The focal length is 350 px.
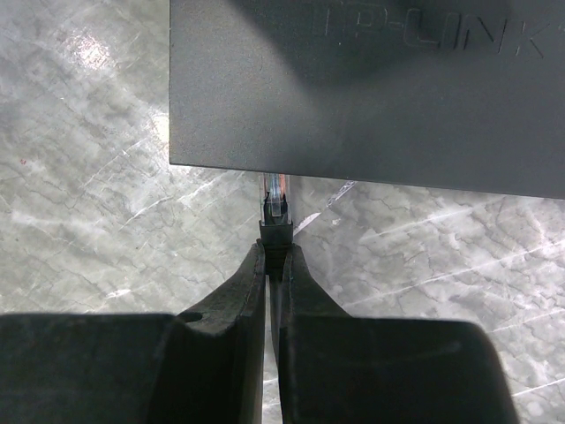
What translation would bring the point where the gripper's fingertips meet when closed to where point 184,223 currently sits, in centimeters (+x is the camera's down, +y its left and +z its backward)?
(-1.3, 4.0, 0.0)

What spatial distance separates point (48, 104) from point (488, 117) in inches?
6.41

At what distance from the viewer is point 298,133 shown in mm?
114

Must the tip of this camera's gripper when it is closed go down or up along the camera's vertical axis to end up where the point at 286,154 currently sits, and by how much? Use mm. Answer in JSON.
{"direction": "up", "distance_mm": 37}

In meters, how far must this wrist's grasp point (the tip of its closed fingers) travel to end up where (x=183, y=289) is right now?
0.047

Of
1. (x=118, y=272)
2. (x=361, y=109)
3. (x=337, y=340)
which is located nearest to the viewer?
(x=337, y=340)

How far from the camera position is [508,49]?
4.22 inches

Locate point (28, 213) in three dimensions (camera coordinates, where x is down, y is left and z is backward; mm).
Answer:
(1, 112, -148)

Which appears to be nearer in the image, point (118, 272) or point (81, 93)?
point (81, 93)

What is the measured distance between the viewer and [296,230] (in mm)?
150

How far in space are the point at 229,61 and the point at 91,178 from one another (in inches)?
3.19

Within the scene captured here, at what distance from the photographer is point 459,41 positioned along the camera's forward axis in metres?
0.106

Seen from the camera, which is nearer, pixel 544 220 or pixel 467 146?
pixel 467 146

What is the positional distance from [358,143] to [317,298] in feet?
0.177

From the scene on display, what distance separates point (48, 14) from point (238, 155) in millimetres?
92

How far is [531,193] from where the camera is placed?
11.9cm

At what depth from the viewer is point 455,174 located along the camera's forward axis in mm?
116

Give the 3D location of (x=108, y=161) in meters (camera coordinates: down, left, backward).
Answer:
(-0.020, 0.075, -0.142)

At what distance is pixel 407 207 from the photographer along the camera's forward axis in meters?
0.147

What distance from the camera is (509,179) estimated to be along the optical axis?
117 mm

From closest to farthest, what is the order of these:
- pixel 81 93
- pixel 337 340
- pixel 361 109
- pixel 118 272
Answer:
pixel 337 340 → pixel 361 109 → pixel 81 93 → pixel 118 272

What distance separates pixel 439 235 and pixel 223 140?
100 mm

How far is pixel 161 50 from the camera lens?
0.131 m

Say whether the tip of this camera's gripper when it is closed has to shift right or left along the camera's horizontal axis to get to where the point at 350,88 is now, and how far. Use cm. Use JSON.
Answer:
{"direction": "right", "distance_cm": 2.5}

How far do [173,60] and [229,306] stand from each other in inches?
3.01

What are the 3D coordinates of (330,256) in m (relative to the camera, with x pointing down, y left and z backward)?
(0.020, -0.018, -0.153)

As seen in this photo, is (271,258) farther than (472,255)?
No
